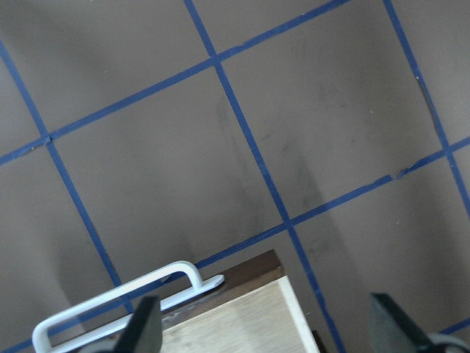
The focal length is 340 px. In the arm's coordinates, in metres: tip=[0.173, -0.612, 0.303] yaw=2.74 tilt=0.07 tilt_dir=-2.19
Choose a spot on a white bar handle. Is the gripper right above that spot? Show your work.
White bar handle: pixel (41, 342)
Going straight down, the gripper lands at: (242, 214)
Error right in the image: about -0.197 m
Error up in the image: about -0.098 m
Image right, in the arm's axes = (cos(yaw), sin(yaw)) = (cos(2.74), sin(2.74)) = (-0.920, 0.391)
Image up, in the arm's axes = (-sin(yaw), cos(yaw)) = (-0.391, -0.920)
Move = error right * image right + error up * image up = -0.197 * (-0.920, 0.391) + (-0.098) * (-0.391, -0.920) = (0.220, 0.013) m
Goal = tip + move = (0.173, -0.612) + (0.220, 0.013) = (0.393, -0.599) m
Distance to move = sqrt(0.220^2 + 0.013^2) = 0.220 m
Lined up (within 0.02 m)? 0.220 >= 0.02, so no
